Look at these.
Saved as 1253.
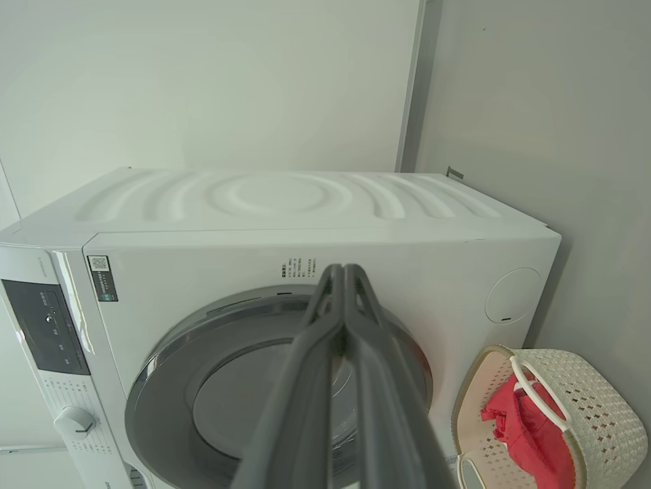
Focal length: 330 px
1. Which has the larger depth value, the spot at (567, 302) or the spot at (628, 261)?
The spot at (567, 302)
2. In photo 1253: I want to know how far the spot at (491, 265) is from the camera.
45.9 cm
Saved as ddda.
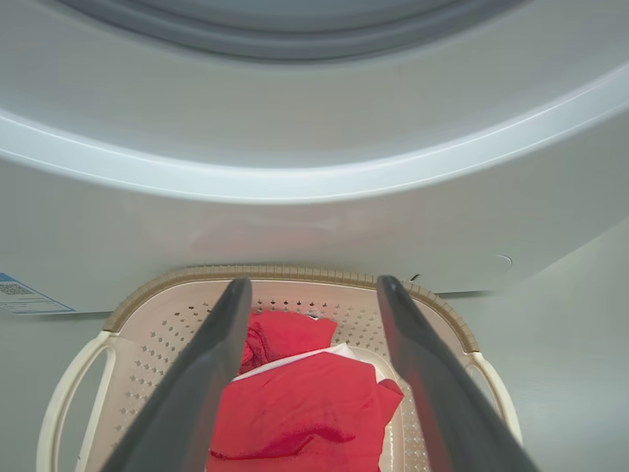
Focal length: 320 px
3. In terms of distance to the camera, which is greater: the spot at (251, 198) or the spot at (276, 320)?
The spot at (276, 320)
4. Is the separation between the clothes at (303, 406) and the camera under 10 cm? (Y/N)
N
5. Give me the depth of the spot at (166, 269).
24.0 cm
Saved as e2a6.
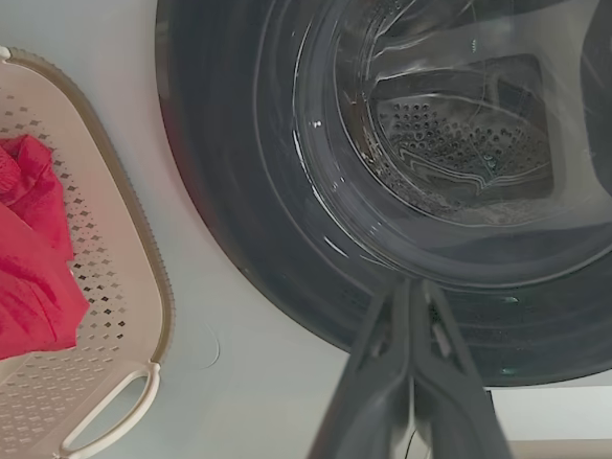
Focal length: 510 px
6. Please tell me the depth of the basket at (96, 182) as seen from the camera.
44.8 cm
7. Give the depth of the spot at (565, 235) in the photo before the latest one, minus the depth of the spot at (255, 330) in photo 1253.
-19.5 cm
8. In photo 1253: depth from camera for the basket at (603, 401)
37.9 cm
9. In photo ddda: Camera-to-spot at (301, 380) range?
20.2 cm
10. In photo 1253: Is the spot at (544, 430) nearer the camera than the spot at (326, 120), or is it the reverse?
The spot at (544, 430)
